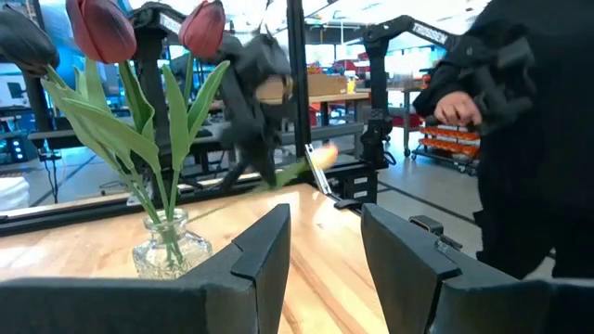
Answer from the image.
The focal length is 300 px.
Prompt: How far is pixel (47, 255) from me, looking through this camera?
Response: approximately 51.2 cm

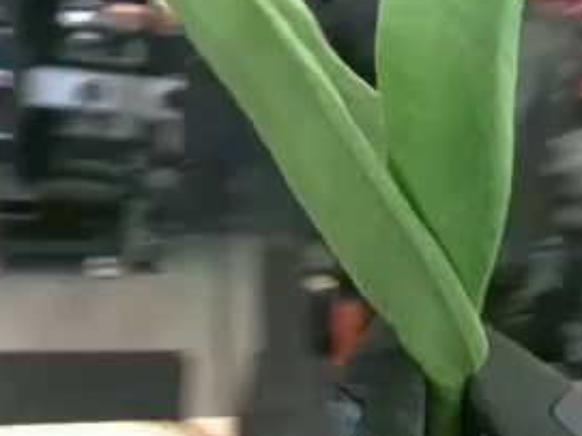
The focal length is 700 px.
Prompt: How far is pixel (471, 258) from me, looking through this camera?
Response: approximately 8.9 cm

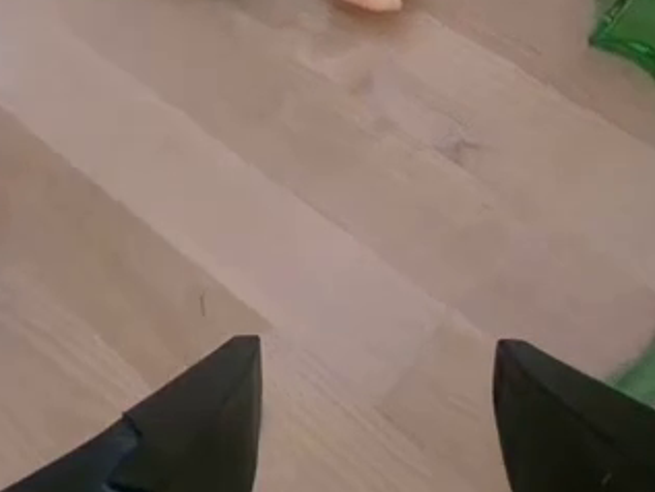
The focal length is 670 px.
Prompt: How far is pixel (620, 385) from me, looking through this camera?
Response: approximately 23.3 cm

